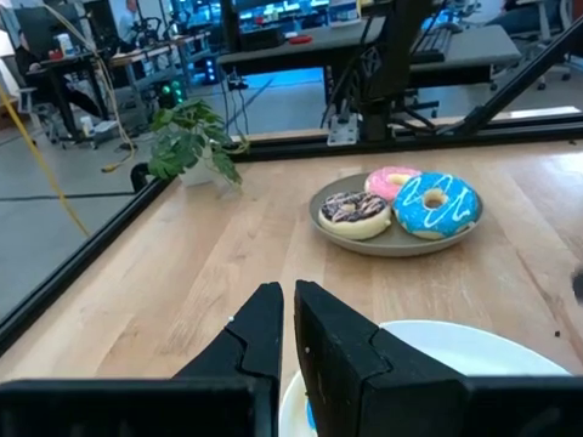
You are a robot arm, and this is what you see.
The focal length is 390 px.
| grip width for the white donut at [354, 216] (centimetres) | 8 |
| the white donut at [354, 216] z-depth (centimetres) | 45 |
